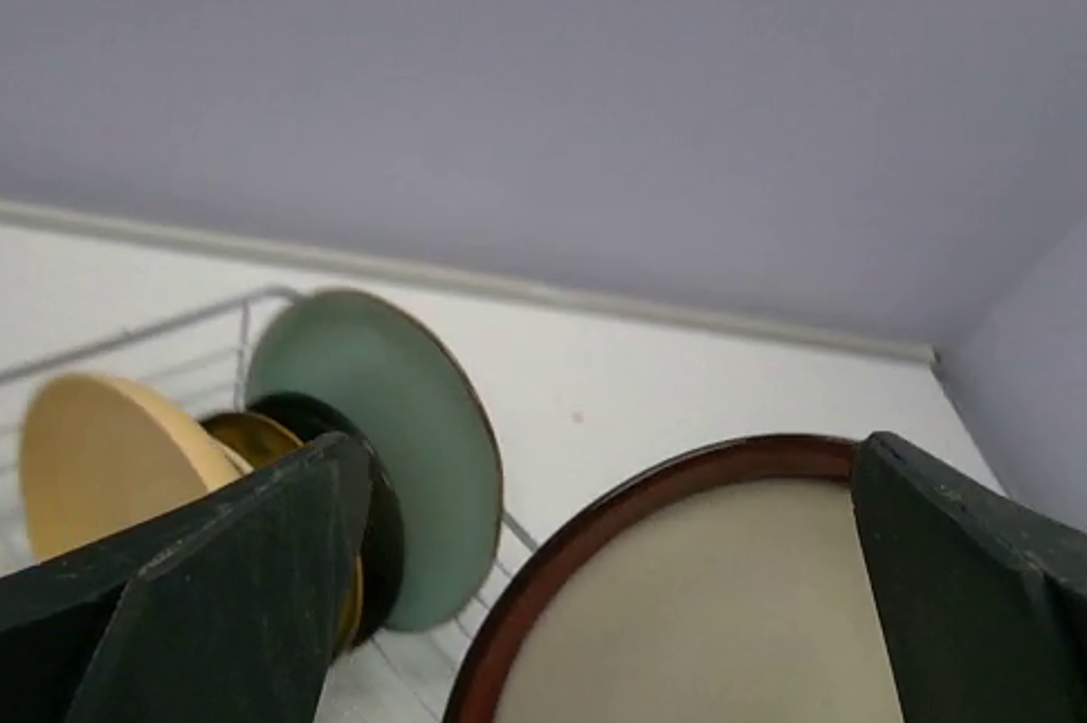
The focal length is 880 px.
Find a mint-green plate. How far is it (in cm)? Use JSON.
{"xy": [340, 346], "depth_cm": 47.6}
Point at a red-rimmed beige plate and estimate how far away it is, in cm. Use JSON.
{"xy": [674, 710], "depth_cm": 26.8}
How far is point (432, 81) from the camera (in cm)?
66.6
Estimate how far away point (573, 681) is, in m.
0.255
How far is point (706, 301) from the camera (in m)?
0.939
